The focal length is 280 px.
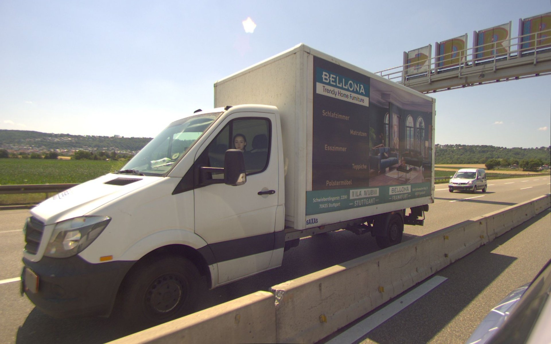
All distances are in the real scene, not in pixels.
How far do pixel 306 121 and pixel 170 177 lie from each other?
1.95m

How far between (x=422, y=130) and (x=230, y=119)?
13.5 ft

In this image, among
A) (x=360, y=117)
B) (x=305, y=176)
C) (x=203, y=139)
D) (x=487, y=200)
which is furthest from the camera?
(x=487, y=200)

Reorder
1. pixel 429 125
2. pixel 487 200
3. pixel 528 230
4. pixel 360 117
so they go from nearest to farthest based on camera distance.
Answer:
1. pixel 360 117
2. pixel 429 125
3. pixel 528 230
4. pixel 487 200

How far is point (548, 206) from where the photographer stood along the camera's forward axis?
1149cm

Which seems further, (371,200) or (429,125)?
(429,125)

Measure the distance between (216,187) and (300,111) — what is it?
64.2 inches

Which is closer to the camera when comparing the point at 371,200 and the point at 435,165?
the point at 371,200

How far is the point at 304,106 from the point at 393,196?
236 centimetres

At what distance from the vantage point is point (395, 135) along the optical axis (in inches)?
197

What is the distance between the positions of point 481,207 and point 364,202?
1022 centimetres

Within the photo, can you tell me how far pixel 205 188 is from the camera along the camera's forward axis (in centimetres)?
288

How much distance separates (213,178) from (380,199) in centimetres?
300

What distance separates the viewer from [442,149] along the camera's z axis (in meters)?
6.24

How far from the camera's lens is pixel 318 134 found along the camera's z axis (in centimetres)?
382

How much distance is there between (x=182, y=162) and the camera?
4384 millimetres

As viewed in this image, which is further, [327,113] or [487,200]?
[487,200]

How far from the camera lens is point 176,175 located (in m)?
3.37

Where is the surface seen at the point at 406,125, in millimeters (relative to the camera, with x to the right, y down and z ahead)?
(2525, -778, 5341)

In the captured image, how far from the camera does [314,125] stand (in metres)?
3.88

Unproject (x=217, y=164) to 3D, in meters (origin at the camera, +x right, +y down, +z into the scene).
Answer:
(-0.61, -0.04, 3.21)

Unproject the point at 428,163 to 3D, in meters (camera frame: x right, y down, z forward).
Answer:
(3.29, -0.10, 5.98)

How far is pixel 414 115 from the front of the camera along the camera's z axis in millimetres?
5483
